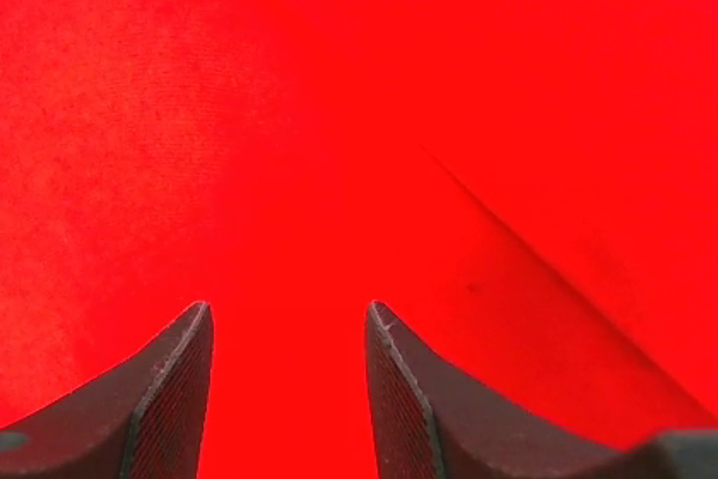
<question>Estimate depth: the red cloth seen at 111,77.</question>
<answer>about 10.0 in</answer>
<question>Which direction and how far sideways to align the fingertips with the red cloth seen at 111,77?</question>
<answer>2.7 in to the left</answer>
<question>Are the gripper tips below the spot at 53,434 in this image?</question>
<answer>no</answer>
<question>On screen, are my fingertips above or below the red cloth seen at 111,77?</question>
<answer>below</answer>
